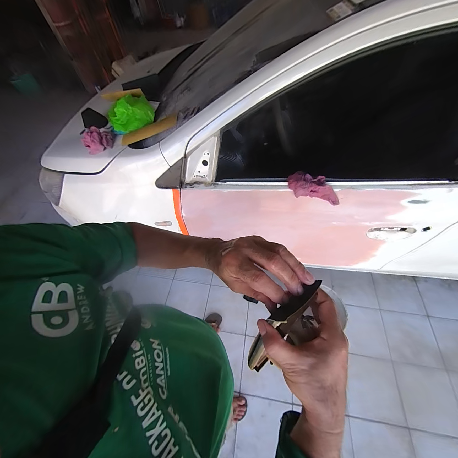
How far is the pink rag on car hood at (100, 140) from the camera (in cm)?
86.6
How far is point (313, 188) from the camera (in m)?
0.689
